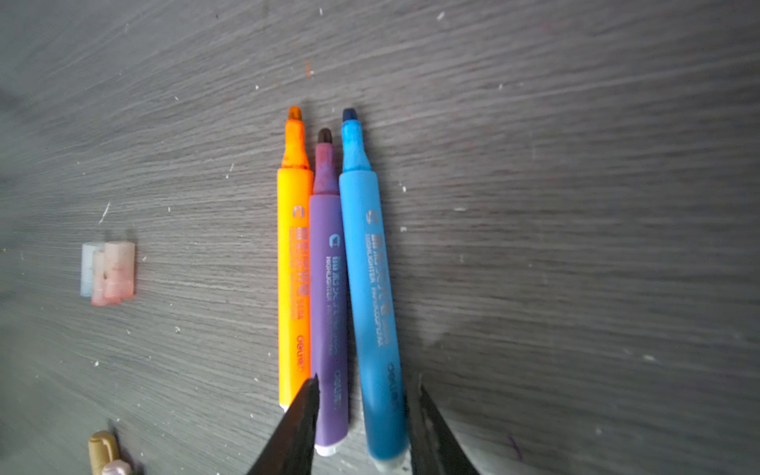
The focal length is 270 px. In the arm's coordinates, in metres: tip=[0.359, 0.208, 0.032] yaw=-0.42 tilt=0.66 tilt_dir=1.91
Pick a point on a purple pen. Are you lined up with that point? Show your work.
Purple pen: at (329, 308)
Spot straight below the gripper: (361, 391)
Gap right in the picture ≈ -0.015 m
Gap up in the picture ≈ 0.025 m
Picture right, in the arm's axes = (cos(yaw), sin(yaw)) = (cos(-0.42), sin(-0.42)) = (0.913, -0.408)
Picture up, in the arm's axes = (-sin(yaw), cos(yaw)) = (0.408, 0.913)
Move = gap right × picture right + gap up × picture up = -0.015 × (0.913, -0.408) + 0.025 × (0.408, 0.913) = (-0.003, 0.029) m
Target = tip + move = (0.359, 0.208) + (-0.003, 0.029) = (0.356, 0.237) m
Distance to move = √((-0.003)² + 0.029²) = 0.029 m
Lined up (within 0.02 m)? 0.029 ≥ 0.02, so no
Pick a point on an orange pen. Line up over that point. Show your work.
Orange pen: at (294, 288)
Spot straight below the gripper: (361, 391)
Gap right in the picture ≈ -0.031 m
Gap up in the picture ≈ 0.032 m
Picture right, in the arm's axes = (cos(yaw), sin(yaw)) = (cos(-0.42), sin(-0.42)) = (0.913, -0.408)
Picture up, in the arm's axes = (-sin(yaw), cos(yaw)) = (0.408, 0.913)
Move = gap right × picture right + gap up × picture up = -0.031 × (0.913, -0.408) + 0.032 × (0.408, 0.913) = (-0.015, 0.042) m
Target = tip + move = (0.359, 0.208) + (-0.015, 0.042) = (0.344, 0.250) m
Distance to move = √((-0.015)² + 0.042²) = 0.045 m
Lined up to begin with (within 0.02 m)? 0.045 ≥ 0.02, so no
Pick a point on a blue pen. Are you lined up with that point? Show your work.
Blue pen: at (372, 308)
Spot straight below the gripper: (361, 391)
Gap right in the picture ≈ 0.005 m
Gap up in the picture ≈ 0.028 m
Picture right, in the arm's axes = (cos(yaw), sin(yaw)) = (cos(-0.42), sin(-0.42)) = (0.913, -0.408)
Picture up, in the arm's axes = (-sin(yaw), cos(yaw)) = (0.408, 0.913)
Move = gap right × picture right + gap up × picture up = 0.005 × (0.913, -0.408) + 0.028 × (0.408, 0.913) = (0.016, 0.024) m
Target = tip + move = (0.359, 0.208) + (0.016, 0.024) = (0.375, 0.232) m
Distance to move = √(0.016² + 0.024²) = 0.029 m
Lined up (within 0.02 m)? 0.029 ≥ 0.02, so no
